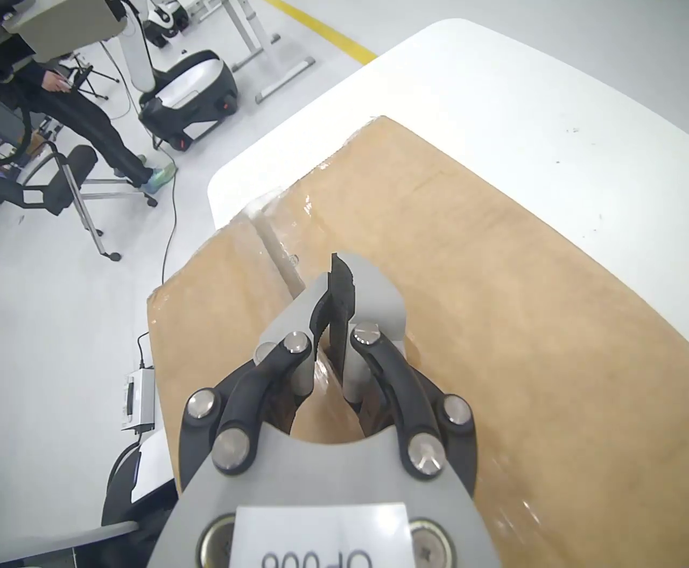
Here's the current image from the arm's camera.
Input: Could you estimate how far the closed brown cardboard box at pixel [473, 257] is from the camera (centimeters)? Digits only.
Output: 12.3
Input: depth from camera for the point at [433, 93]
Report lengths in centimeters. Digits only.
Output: 39.3
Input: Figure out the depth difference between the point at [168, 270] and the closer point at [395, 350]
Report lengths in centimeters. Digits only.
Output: 133.4
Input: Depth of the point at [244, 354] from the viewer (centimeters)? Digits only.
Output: 15.1
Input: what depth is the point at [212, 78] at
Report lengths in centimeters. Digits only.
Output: 157.6
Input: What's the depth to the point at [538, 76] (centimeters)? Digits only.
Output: 33.0
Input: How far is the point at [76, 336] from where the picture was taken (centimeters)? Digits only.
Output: 147.8
